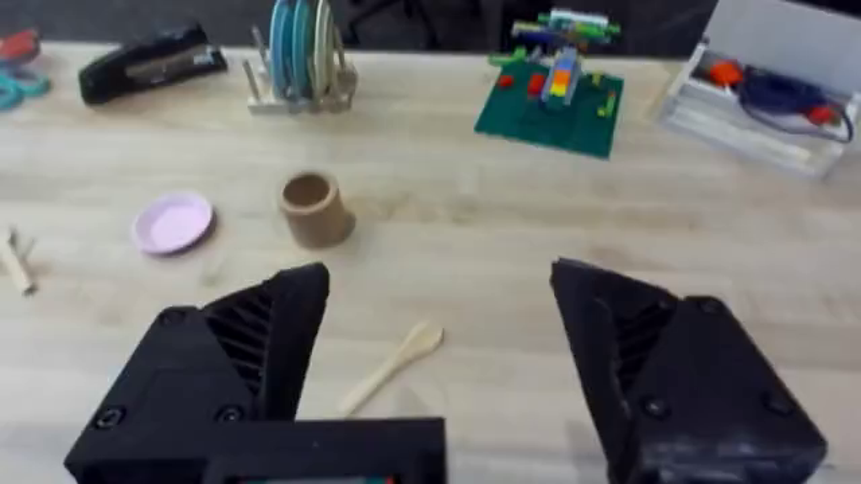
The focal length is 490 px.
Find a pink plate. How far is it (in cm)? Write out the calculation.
Location: (174, 222)
Opposite edges: (140, 248), (206, 200)
Size in pixels = sqrt((206 - 140)^2 + (248 - 200)^2) = 82 px
Physical size: about 7.8 cm
Distance = focal length * physical size / size in pixels = 490 * 7.8 / 82 = 46.6 cm
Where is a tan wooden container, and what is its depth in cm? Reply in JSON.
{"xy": [312, 209], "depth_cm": 45.0}
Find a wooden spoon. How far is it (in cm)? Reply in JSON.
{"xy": [390, 366], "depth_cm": 41.3}
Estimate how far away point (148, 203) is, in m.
0.535
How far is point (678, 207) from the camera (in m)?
0.518
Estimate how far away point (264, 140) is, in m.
0.594
